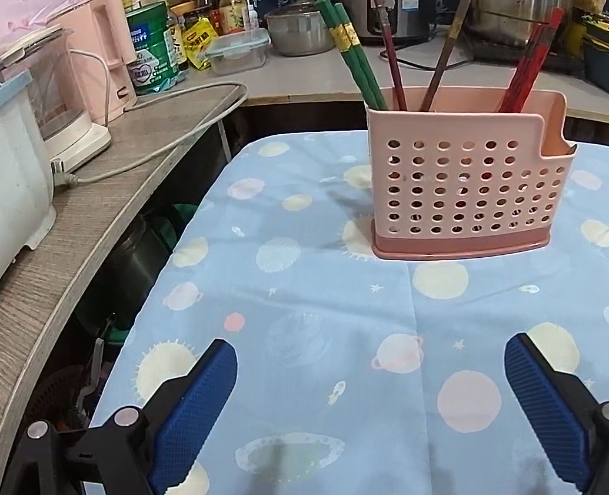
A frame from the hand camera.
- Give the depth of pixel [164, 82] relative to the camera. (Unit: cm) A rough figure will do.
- 72 cm
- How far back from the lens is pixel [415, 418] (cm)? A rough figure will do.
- 22 cm
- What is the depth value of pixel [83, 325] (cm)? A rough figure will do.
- 55 cm
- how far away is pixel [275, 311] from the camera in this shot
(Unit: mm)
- 314 mm
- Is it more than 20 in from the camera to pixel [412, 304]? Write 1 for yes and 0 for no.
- 0
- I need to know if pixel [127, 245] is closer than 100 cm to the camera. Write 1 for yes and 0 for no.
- 1
